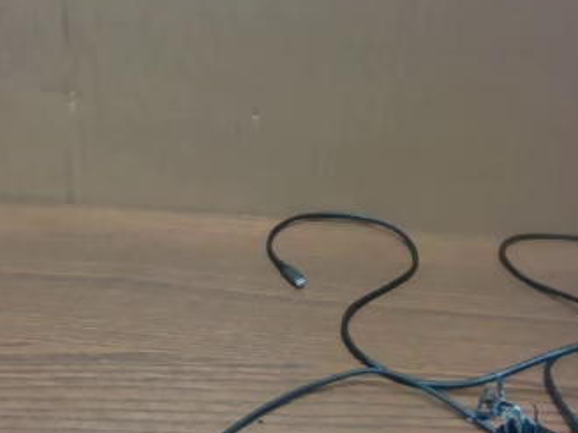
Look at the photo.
The surface at (504, 164) from the surface at (295, 219), distance?
22.6 cm

is the surface at (80, 340) behind the surface at (295, 219) depth-wise
Yes or no?
no

What is the distance between the camera and the surface at (363, 67)?
58.4 cm

Would you say the surface at (51, 64) lies more than 100 cm from where the camera is? Yes or no?
no

In terms of distance to the camera, which is greater: the surface at (289, 310) or the surface at (504, 164)?
the surface at (504, 164)

